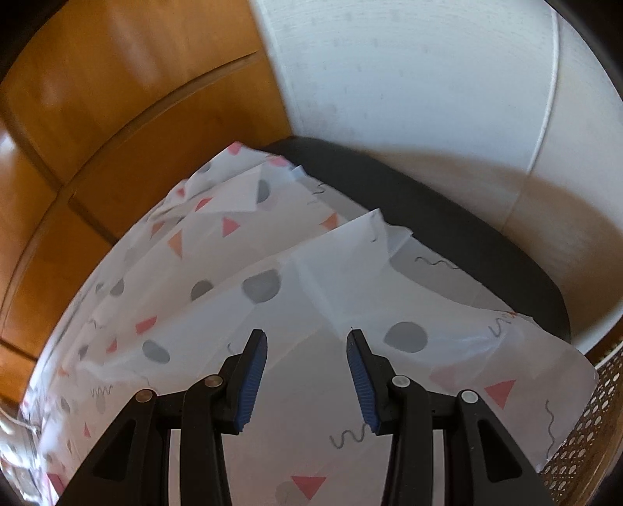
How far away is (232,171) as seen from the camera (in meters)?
0.277

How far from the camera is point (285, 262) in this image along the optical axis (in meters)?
0.172

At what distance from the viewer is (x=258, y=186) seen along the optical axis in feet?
0.898

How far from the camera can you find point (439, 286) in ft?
0.643

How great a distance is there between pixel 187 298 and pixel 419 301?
239 mm

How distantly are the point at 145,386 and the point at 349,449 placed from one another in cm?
22.3

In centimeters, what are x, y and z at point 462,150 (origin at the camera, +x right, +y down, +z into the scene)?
(17.6, -13.7, 20.2)

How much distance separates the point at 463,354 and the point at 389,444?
0.088 m

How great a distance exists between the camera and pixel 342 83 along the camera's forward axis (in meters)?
0.258

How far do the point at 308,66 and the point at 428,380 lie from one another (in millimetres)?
427

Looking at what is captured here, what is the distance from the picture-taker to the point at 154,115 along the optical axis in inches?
9.54

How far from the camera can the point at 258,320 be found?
0.183 m

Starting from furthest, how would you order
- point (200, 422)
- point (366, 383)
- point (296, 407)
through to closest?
point (296, 407), point (366, 383), point (200, 422)

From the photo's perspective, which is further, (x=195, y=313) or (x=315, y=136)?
(x=315, y=136)

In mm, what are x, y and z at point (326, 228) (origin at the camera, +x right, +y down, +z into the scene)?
(21, -47, 257)

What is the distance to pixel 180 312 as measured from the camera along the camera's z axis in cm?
19.0

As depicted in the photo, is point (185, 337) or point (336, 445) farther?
point (185, 337)
